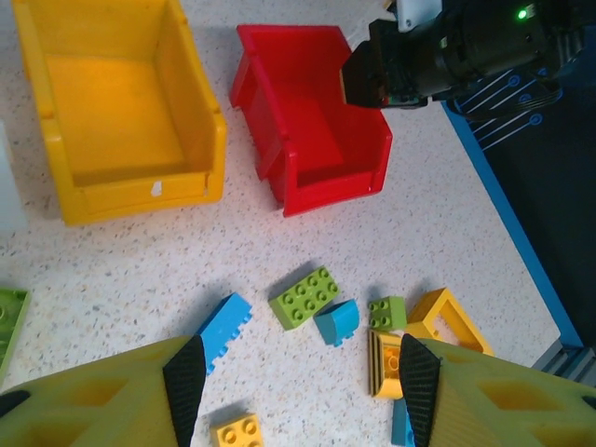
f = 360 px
Pick the item nearer the photo's left edge: the small green brick at (301, 302) or the blue lego at (402, 433)?

the small green brick

Counting the small green brick at (301, 302) and the blue lego at (402, 433), how many lie further right in the image than the blue lego at (402, 433): none or one?

none

If each object's y is its pixel distance from the top edge of the image, which is nearer zero, the blue lego at (402, 433) or the small green brick at (301, 302)?

the small green brick

